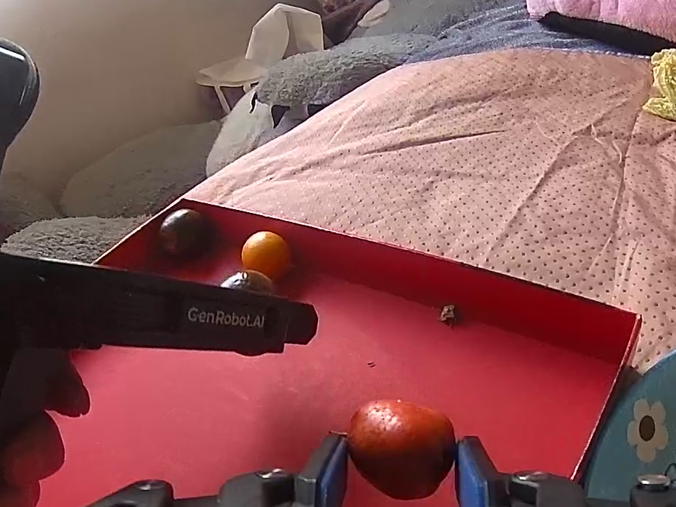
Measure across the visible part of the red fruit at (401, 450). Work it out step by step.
Real size ≈ 2.4 cm
Edges: (401, 401), (401, 499)
Apparent size = 499 − 401 = 98 px
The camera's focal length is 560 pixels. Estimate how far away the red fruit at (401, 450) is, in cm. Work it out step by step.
Depth = focal length × real size ÷ apparent size = 560 × 2.4 ÷ 98 = 13.7 cm
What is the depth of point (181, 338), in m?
0.150
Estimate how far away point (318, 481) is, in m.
0.103
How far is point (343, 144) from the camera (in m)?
0.466
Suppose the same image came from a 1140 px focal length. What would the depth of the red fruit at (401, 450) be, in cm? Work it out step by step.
Depth = focal length × real size ÷ apparent size = 1140 × 2.4 ÷ 98 = 27.9 cm
